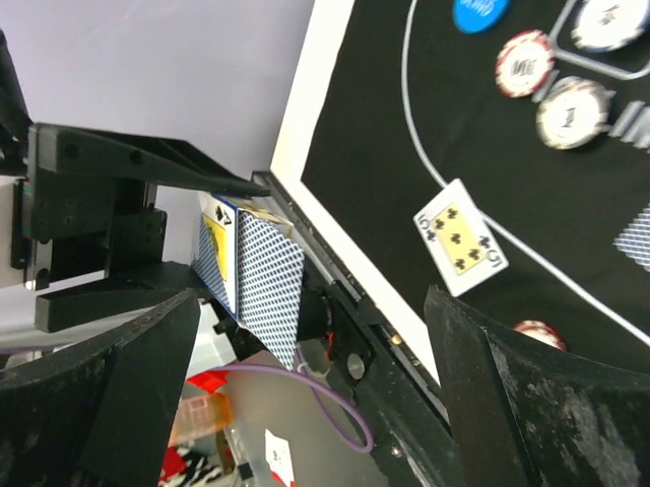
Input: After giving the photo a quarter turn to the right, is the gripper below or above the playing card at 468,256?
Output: Above
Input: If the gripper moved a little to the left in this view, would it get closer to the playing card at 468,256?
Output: No
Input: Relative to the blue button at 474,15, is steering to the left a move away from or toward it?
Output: Away from
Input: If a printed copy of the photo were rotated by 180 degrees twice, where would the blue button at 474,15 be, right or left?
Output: Right
